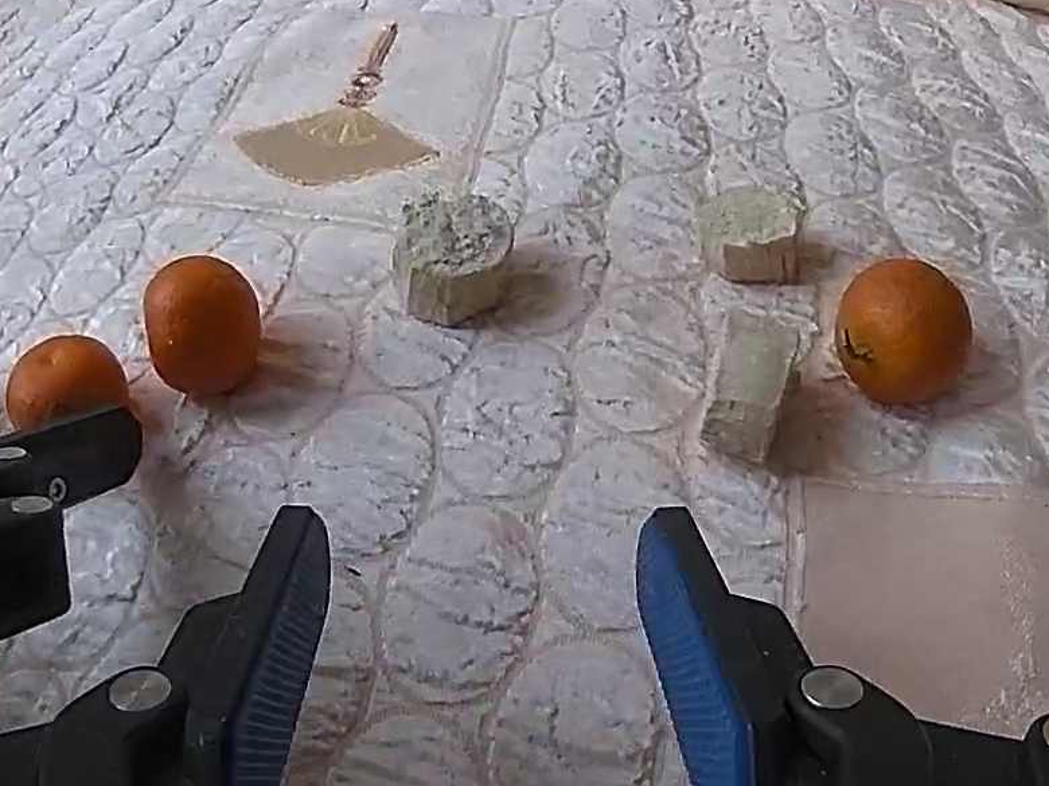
1. Edge to edge, how wide is the smaller squarish pale block at 451,243 (cm)?
roughly 2.8 cm
2. Quick one: depth of the smaller squarish pale block at 451,243 (cm)?
roughly 20.5 cm
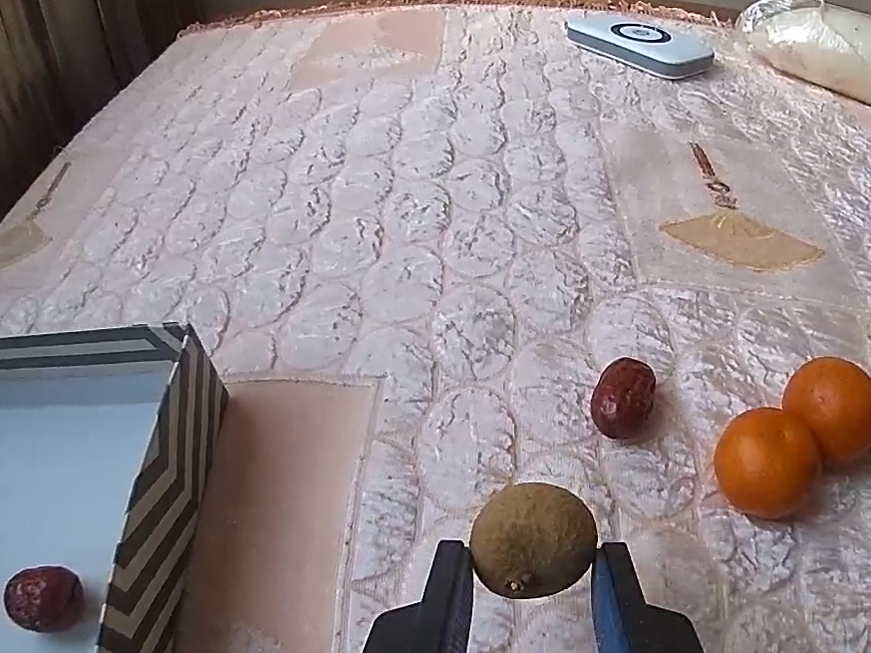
3. Edge to edge, how wide is the red date at 622,398 (cm)?
roughly 1.8 cm
4. Quick one: depth of the red date at 622,398 (cm)?
roughly 18.1 cm
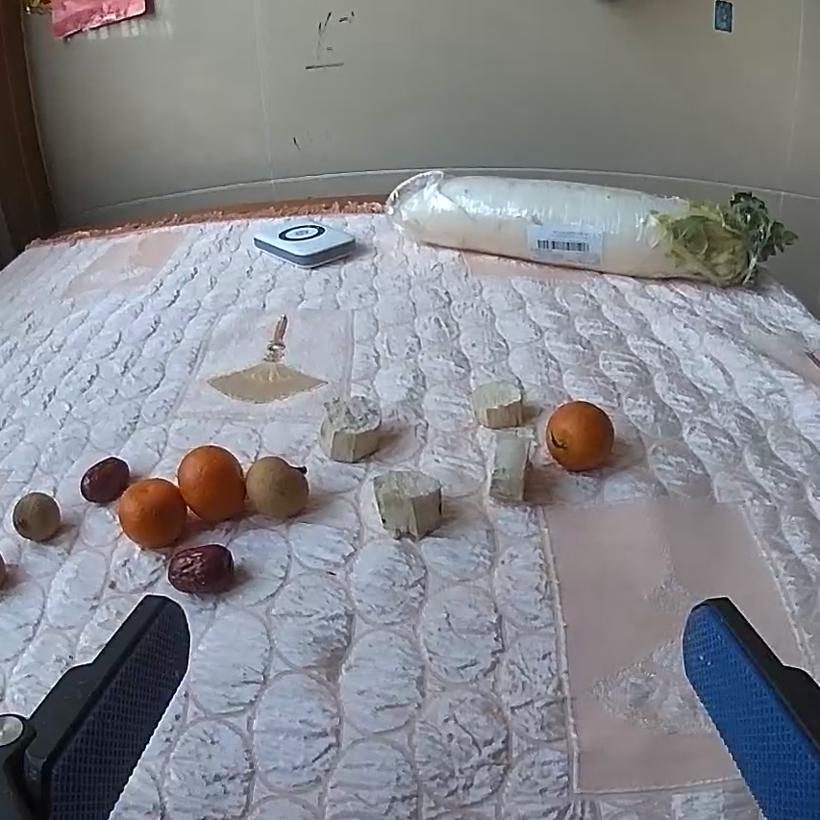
5. Edge to edge, how wide is the orange at 578,435 (cm)?
roughly 3.2 cm
6. Quick one: depth of the orange at 578,435 (cm)?
roughly 26.7 cm
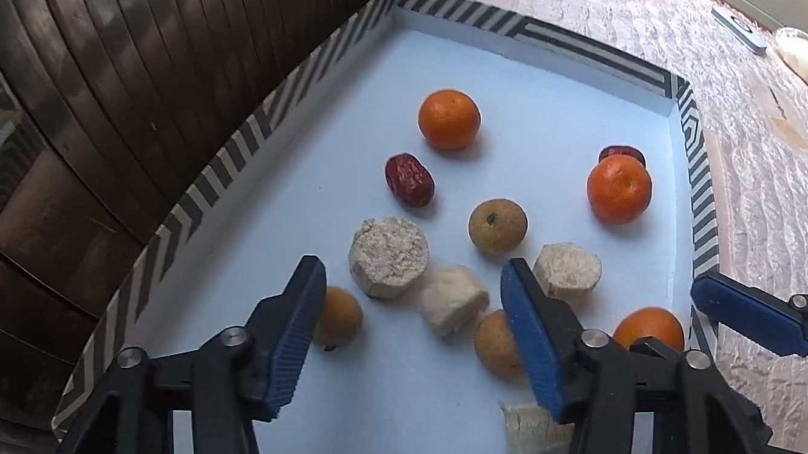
7. Quick one: depth of the orange at 448,113 (cm)?
roughly 18.1 cm
